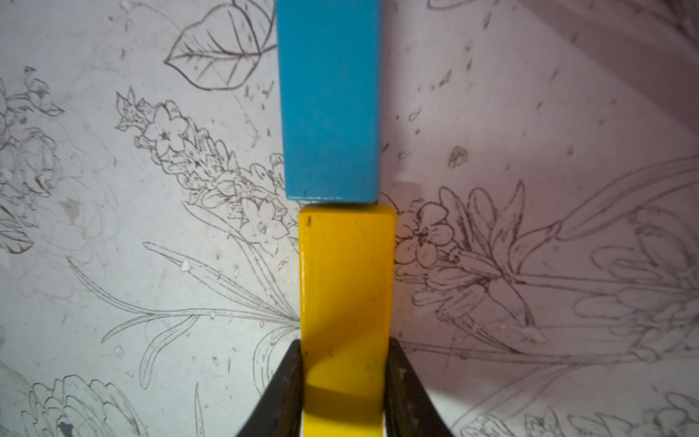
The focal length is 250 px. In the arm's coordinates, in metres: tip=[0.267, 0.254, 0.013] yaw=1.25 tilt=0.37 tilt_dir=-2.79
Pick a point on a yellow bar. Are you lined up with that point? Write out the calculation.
Yellow bar: at (346, 239)
Where the gripper would land: (345, 355)
Gap right in the image ≈ 0.002 m
Gap up in the image ≈ 0.047 m
Image right, in the arm's axes = (cos(yaw), sin(yaw)) = (cos(1.25), sin(1.25)) = (0.315, 0.949)
Image up, in the arm's axes = (-sin(yaw), cos(yaw)) = (-0.949, 0.315)
Move = gap right · image right + gap up · image up = 0.002 · (0.315, 0.949) + 0.047 · (-0.949, 0.315) = (-0.044, 0.017) m
New position = tip + move = (0.267, 0.254) + (-0.044, 0.017) = (0.223, 0.271) m
Distance to move = √((-0.044)² + 0.017²) = 0.047 m
Lined up (within 0.02 m)? 0.047 ≥ 0.02, so no
